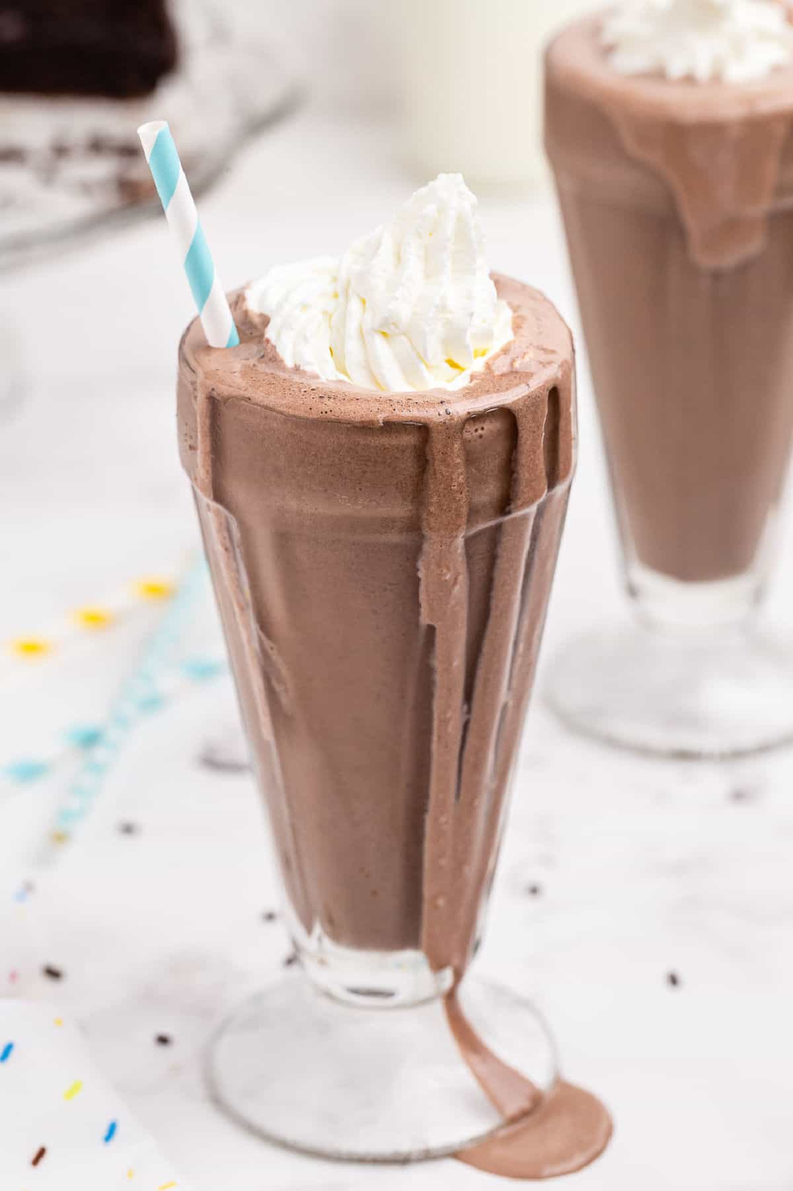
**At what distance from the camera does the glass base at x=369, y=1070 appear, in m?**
That's 0.639 m.

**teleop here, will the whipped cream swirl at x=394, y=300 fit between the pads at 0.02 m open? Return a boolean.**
false

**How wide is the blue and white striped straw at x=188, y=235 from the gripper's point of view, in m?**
Best guess: 0.006 m.

